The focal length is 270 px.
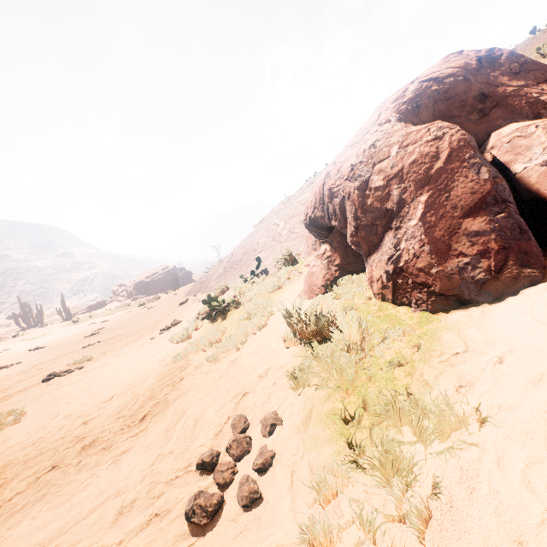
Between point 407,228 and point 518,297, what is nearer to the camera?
point 518,297

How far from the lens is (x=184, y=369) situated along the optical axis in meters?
3.94

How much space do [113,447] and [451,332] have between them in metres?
3.18

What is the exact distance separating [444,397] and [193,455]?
1.81 meters

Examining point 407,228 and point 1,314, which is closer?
point 407,228

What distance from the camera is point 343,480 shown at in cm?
138

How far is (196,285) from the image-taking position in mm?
17594

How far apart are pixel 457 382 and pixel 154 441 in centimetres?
253

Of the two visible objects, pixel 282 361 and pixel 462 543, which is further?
pixel 282 361

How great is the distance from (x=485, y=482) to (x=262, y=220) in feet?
40.1

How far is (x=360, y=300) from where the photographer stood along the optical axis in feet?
10.6

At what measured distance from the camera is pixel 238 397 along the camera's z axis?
2.57 metres

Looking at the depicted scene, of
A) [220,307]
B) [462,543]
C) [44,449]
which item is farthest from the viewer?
[220,307]

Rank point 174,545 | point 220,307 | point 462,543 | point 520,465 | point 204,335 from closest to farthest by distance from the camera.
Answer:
point 462,543
point 520,465
point 174,545
point 204,335
point 220,307

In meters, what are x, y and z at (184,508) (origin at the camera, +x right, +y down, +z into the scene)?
(-0.54, 1.41, 1.64)

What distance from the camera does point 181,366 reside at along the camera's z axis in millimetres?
4070

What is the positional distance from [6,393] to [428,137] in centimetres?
923

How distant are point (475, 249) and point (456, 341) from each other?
2.69ft

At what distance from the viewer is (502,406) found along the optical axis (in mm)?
1411

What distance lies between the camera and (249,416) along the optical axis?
2.26m

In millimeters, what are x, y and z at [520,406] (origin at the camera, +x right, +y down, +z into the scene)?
(1235, 666, 1370)

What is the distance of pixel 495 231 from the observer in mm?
2227

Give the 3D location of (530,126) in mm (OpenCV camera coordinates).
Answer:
(2397, -1376, 2553)
